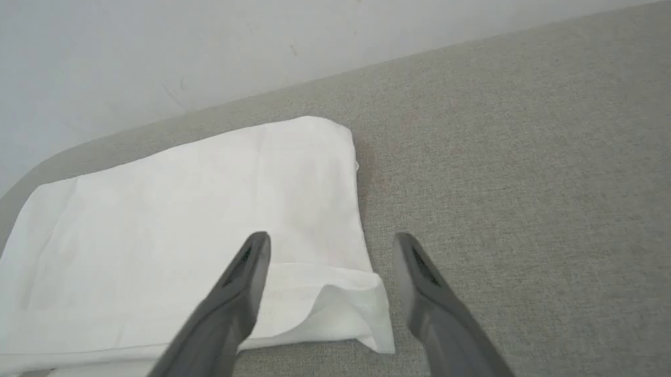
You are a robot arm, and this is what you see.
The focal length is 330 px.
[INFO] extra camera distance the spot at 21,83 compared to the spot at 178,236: 0.393m.
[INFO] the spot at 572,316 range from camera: 0.157m.
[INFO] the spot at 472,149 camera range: 0.246m.
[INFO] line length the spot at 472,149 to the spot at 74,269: 0.336m.
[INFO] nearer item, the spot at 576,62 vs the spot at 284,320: The spot at 284,320.
